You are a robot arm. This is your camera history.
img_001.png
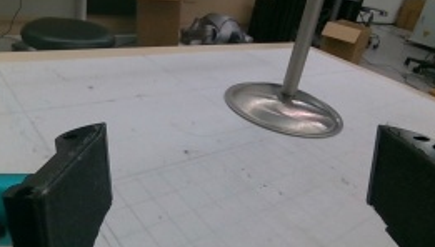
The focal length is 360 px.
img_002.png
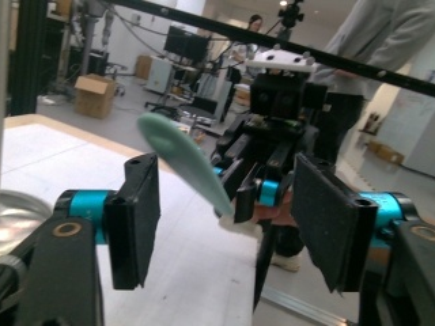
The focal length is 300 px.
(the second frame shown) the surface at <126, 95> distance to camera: 3965 mm
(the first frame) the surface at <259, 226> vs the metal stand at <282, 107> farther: The metal stand at <282, 107>
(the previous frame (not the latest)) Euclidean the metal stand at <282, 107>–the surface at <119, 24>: 2439 mm
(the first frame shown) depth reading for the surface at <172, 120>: 372 mm
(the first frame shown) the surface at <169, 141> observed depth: 337 mm
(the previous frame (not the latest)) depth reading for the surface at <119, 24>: 2634 mm
